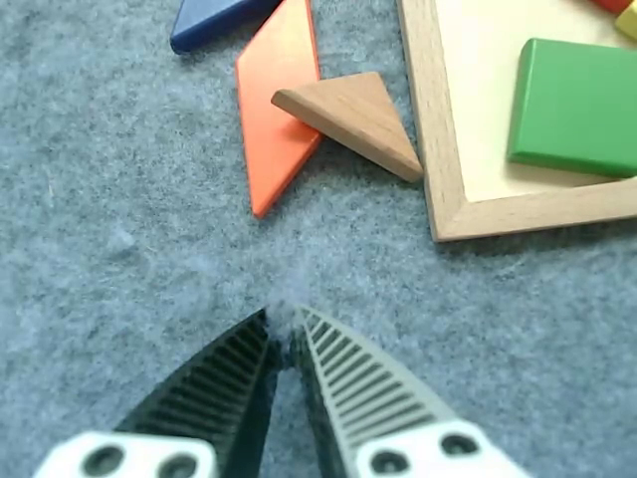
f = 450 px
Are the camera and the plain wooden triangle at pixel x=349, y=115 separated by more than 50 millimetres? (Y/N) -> Y.
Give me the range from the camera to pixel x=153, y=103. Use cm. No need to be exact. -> I'd estimate 14 centimetres.
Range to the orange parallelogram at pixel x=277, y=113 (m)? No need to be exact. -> It's roughly 0.13 metres from the lens.
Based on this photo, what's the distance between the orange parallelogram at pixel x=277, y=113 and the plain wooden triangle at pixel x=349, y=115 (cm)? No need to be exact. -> They're about 2 centimetres apart.
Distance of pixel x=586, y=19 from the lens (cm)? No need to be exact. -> 13 centimetres from the camera.
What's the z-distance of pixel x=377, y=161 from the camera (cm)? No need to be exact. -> Estimated at 13 centimetres.
